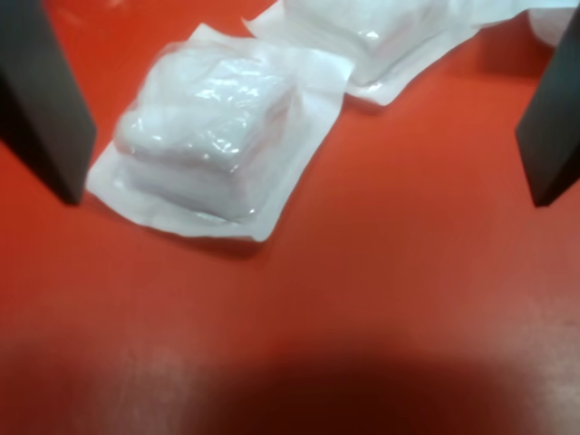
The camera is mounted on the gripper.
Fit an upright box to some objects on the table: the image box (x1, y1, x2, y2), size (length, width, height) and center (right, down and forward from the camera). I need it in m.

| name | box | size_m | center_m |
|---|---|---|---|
| white gauze package | [88, 25, 353, 241] | [0.086, 0.068, 0.029] | [-0.025, -0.037, 0.188] |

